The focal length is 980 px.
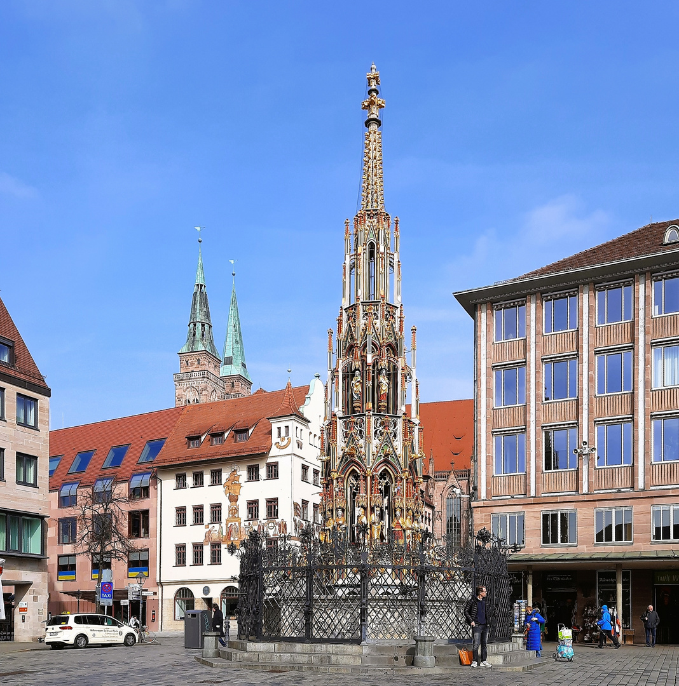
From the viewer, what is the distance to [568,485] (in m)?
37.9

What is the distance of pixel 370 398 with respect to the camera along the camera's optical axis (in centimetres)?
2630

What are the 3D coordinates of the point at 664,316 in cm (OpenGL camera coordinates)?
(1239, 103, -3734)

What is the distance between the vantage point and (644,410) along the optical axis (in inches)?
1451

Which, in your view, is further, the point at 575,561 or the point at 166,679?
the point at 575,561

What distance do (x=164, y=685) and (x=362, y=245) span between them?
46.5 feet

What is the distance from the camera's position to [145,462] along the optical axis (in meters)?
60.1

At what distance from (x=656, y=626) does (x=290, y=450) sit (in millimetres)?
25637

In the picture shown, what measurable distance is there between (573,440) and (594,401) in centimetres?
175

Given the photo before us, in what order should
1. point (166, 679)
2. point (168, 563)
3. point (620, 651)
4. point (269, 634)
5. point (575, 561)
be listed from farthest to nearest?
point (168, 563), point (575, 561), point (620, 651), point (269, 634), point (166, 679)

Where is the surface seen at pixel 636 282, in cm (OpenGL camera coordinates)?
(1154, 236, -3816)

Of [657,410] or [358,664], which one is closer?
[358,664]

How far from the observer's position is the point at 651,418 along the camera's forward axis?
3675 centimetres

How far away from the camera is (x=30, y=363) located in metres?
46.3

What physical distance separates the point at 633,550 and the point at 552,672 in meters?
16.3

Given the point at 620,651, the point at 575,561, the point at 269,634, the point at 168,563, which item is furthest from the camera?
the point at 168,563

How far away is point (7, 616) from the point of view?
42.2m

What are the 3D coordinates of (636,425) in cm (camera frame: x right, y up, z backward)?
(1114, -309, -3681)

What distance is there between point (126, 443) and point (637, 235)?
35.9 meters

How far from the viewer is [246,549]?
80.4 ft

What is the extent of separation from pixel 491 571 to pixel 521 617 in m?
11.7

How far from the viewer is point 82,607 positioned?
57.4m

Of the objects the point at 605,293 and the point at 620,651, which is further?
the point at 605,293
